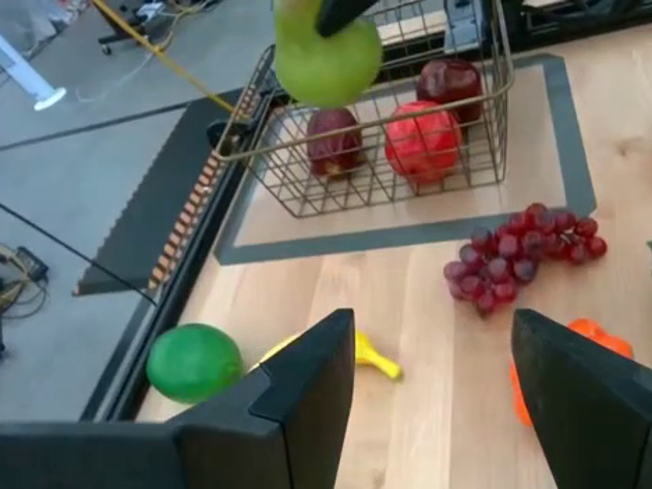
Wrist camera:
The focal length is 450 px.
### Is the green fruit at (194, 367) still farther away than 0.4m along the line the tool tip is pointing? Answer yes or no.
no

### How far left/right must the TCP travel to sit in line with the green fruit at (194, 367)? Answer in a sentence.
Seen from the wrist camera, the green fruit at (194, 367) is offset from the fingertips by 0.170m left.

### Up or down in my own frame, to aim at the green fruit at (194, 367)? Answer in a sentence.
In the wrist camera frame, the gripper points at the green fruit at (194, 367) by going down.

